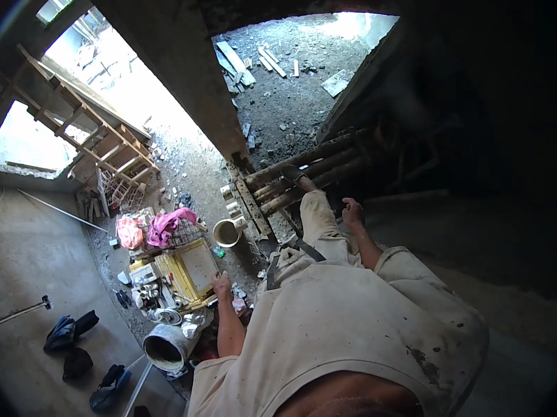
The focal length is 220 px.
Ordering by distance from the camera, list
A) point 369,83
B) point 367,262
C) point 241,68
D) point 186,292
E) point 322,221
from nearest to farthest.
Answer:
point 367,262 < point 322,221 < point 369,83 < point 186,292 < point 241,68

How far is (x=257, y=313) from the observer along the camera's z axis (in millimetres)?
368

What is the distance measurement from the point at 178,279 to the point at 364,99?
99.95 inches

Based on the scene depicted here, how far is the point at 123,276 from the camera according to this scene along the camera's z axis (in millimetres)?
2632

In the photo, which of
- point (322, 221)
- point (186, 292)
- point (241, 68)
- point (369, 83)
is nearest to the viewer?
point (322, 221)

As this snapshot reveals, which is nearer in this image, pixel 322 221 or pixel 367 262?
pixel 367 262

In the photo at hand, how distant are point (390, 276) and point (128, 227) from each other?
8.248ft

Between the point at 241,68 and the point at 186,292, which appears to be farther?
the point at 241,68

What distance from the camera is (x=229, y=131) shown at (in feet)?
3.31

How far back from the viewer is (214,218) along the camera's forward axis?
2.83 meters

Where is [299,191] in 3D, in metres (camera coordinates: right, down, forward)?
(0.133, -0.110, 1.357)

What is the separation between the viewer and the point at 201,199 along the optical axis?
2.82m

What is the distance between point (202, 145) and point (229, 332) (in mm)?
2886

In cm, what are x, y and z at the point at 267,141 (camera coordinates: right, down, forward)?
(-15.0, -93.6, 288.3)

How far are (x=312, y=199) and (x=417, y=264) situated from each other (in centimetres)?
61.8

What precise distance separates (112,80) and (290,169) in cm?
529.0

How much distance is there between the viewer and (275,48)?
3.15m

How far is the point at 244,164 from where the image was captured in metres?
1.45

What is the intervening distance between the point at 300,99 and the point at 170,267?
2947 millimetres

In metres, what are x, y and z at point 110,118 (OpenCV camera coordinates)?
(-1.924, -1.048, 1.726)

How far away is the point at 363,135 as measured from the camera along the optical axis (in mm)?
1373

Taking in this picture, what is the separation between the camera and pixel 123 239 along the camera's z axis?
1.97 meters
